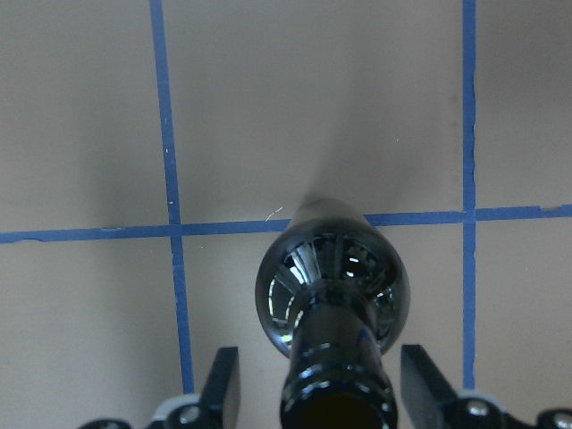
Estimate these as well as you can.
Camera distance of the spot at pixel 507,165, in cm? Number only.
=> 32.5
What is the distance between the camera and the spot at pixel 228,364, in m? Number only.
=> 0.140
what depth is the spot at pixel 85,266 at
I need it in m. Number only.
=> 0.361
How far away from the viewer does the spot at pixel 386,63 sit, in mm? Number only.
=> 323
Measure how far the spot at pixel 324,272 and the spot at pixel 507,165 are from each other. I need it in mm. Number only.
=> 221
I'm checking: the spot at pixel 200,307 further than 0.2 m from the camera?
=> yes
